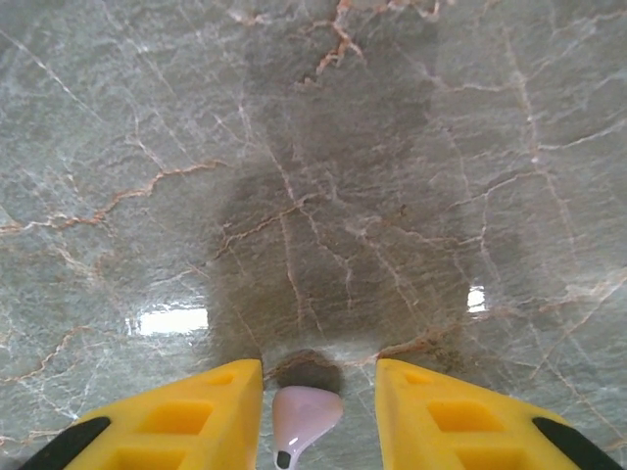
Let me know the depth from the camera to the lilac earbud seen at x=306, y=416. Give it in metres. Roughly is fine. 0.09
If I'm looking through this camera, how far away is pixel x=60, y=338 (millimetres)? 95
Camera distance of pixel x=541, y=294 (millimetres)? 81
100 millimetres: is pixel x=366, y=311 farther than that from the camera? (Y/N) N
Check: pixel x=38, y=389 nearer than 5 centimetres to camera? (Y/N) N
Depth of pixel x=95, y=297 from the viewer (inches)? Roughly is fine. 4
